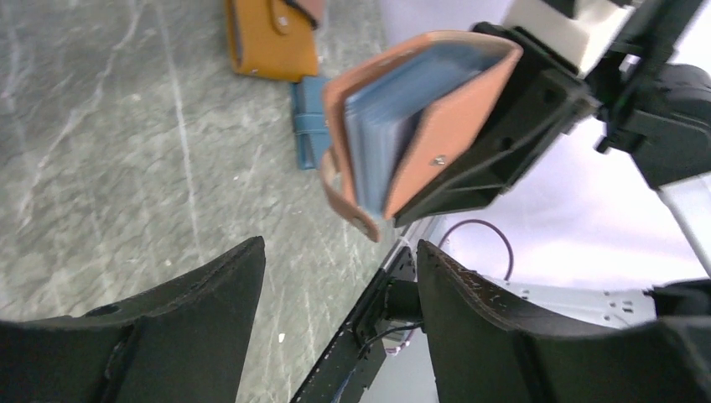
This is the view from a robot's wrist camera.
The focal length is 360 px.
[request] Is it more than 800 mm from the camera to pixel <237, 43>?
[reply] No
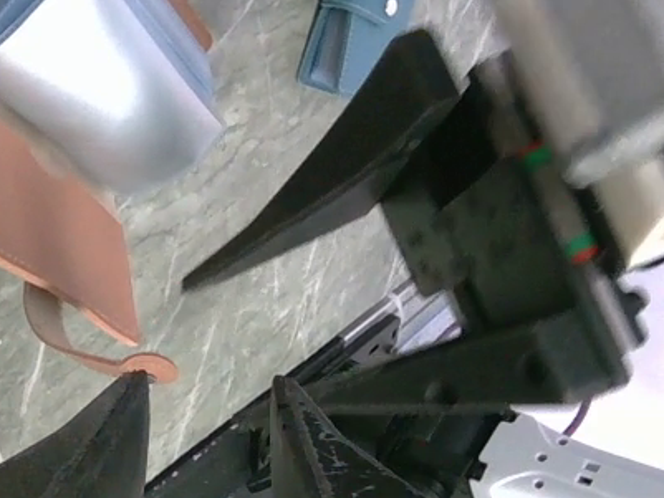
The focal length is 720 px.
[request] Is it more than 200 mm from the camera to pixel <217, 184>?
[reply] Yes
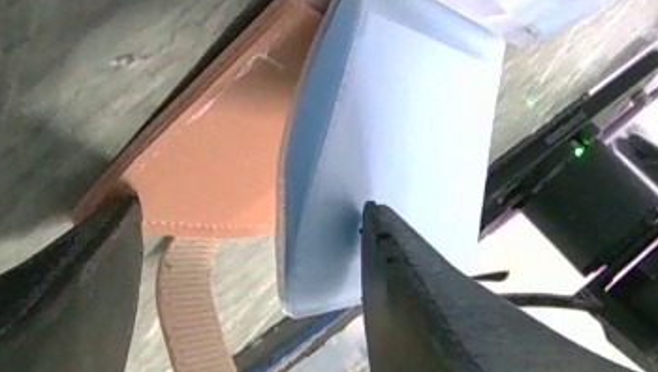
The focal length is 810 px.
[request] Is it more than 50 mm from the camera to pixel <94, 344>?
[reply] Yes
